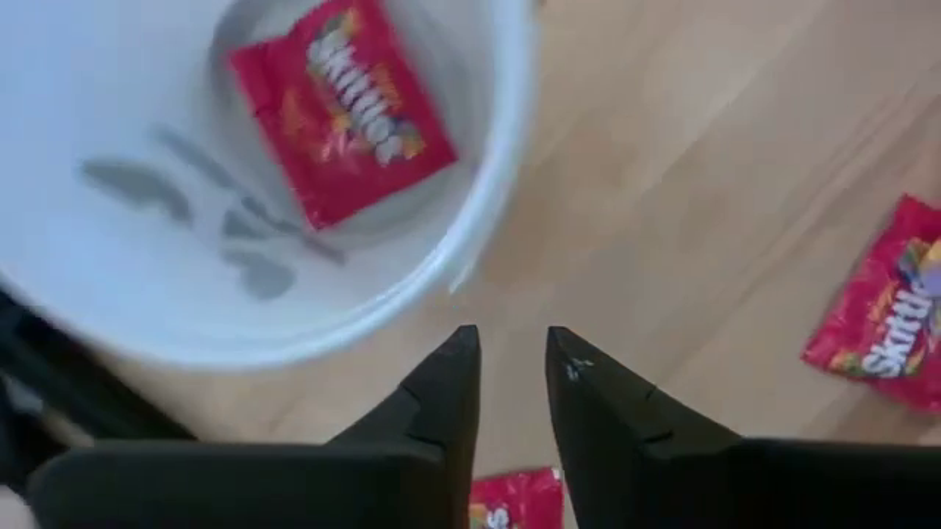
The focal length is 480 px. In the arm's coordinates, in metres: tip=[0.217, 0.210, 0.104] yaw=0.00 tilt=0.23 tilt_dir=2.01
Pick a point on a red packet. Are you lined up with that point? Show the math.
Red packet: pixel (377, 115)
Where the gripper would land: (520, 274)
Offset right in the picture ≈ -0.059 m
Offset up in the picture ≈ 0.068 m
Picture right, in the arm's axes = (cos(yaw), sin(yaw)) = (cos(0.00), sin(0.00)) = (1.000, 0.000)
Picture up, in the arm's axes = (-sin(yaw), cos(yaw)) = (0.000, 1.000)
Move = offset right × picture right + offset up × picture up = -0.059 × (1.000, 0.000) + 0.068 × (0.000, 1.000) = (-0.059, 0.068) m
Goal = tip + move = (0.217, 0.210) + (-0.059, 0.068) = (0.158, 0.278) m
Distance to move = √((-0.059)² + 0.068²) = 0.090 m
Lined up (within 0.02 m)? 0.090 ≥ 0.02, so no
